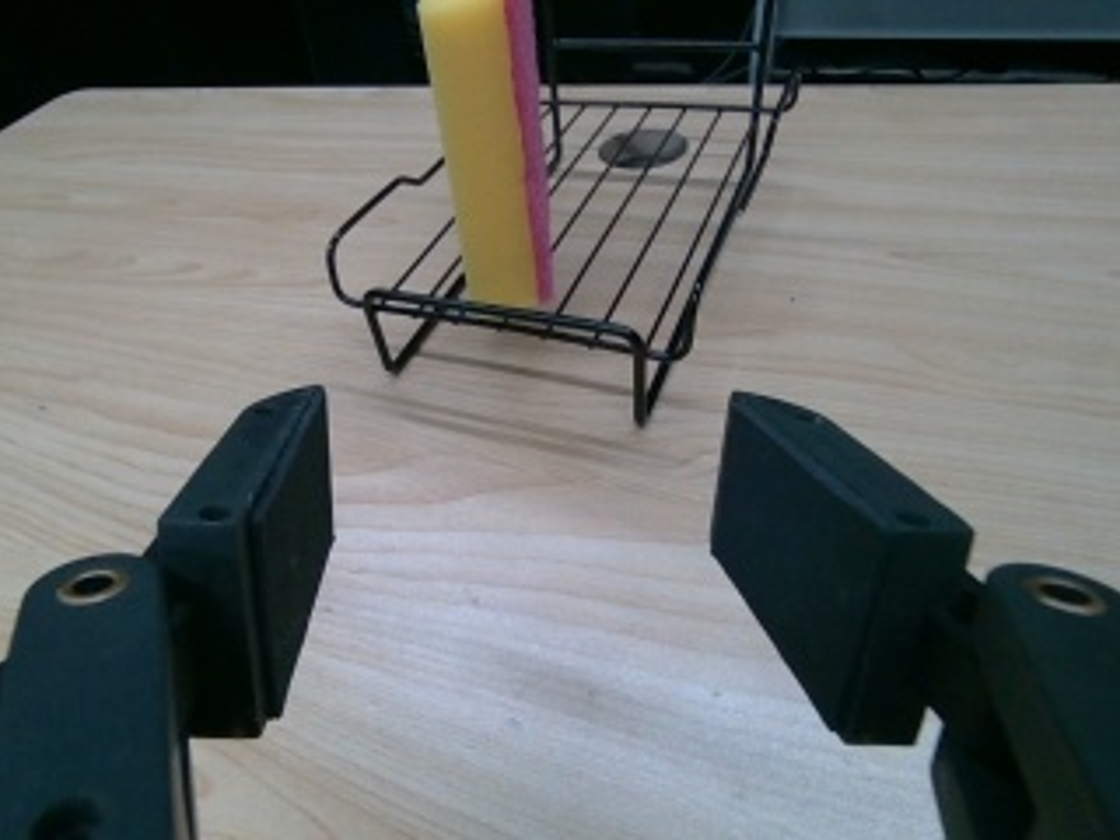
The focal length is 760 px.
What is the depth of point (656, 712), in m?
0.203
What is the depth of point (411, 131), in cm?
50.0
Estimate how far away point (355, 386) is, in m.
0.321
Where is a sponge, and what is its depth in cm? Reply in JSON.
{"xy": [502, 131], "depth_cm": 23.3}
